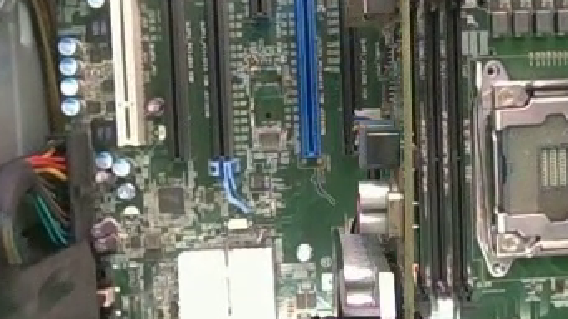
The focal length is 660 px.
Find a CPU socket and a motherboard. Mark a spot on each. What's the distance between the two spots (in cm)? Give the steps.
CPU socket: pixel (552, 140), depth ~ 31.0 cm
Motherboard: pixel (235, 103), depth ~ 30.7 cm
Offset in the image plane ~ 15.1 cm
Depth offset = 31.0 - 30.7 = 0.3 cm
Straight-line distance = sqrt(offset in the image plane**2 + depth offset**2) = sqrt(15.1**2 + 0.3**2) = 15.1 cm
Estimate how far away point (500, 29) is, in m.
0.305
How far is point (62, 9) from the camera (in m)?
0.301
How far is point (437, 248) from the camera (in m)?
0.312
